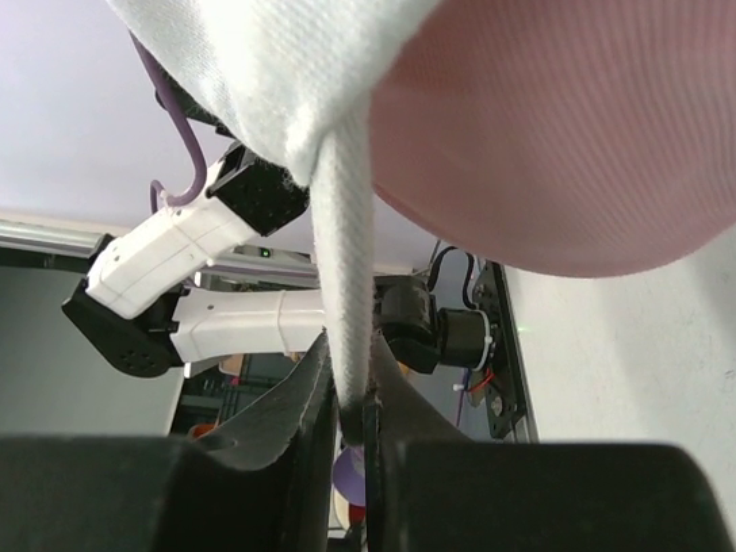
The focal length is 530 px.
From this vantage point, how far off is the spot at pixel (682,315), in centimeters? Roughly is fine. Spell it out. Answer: thirty centimetres
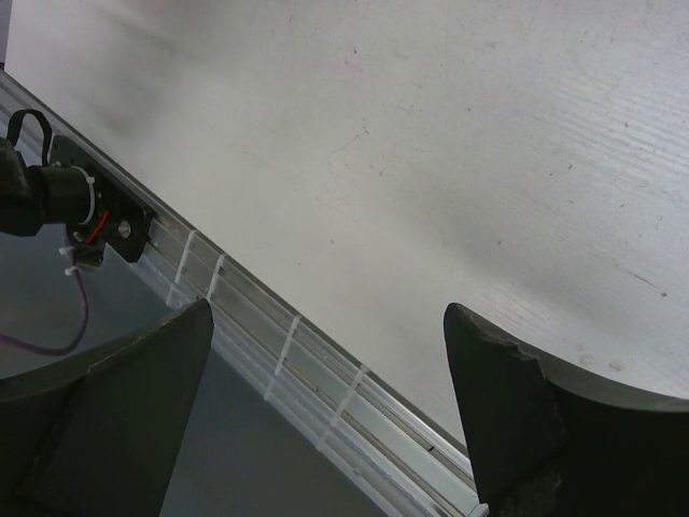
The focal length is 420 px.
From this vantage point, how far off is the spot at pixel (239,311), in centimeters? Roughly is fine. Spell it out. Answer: forty centimetres
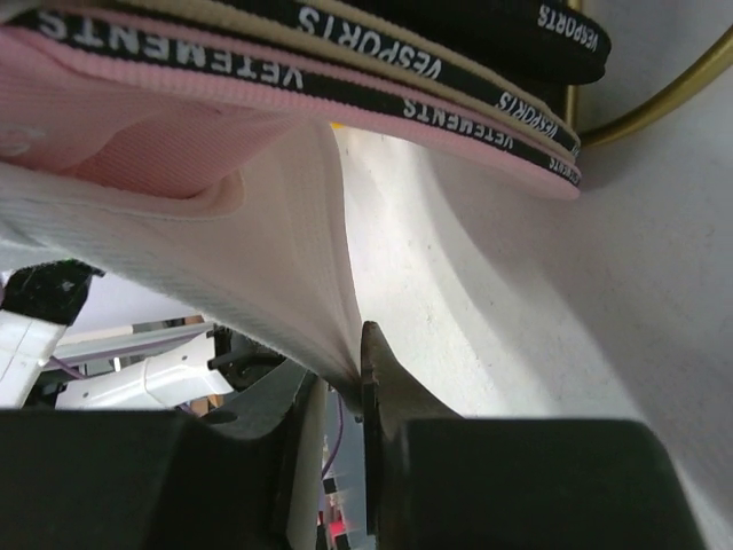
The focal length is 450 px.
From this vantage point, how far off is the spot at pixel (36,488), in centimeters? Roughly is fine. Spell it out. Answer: three centimetres
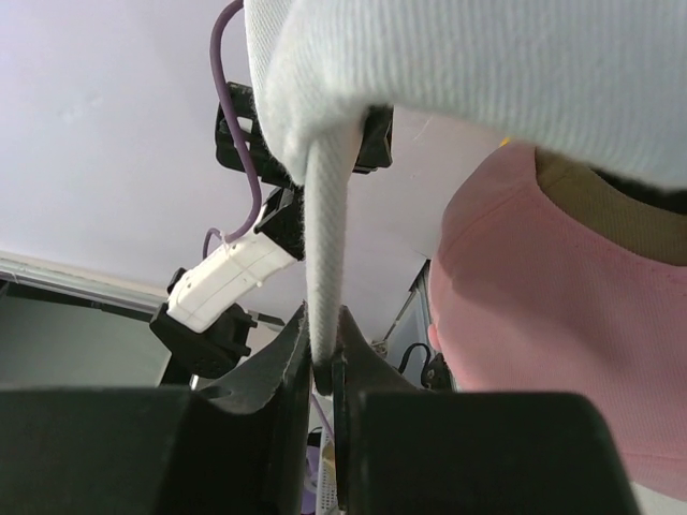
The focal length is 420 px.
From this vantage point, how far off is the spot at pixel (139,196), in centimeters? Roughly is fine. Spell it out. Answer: eighty centimetres
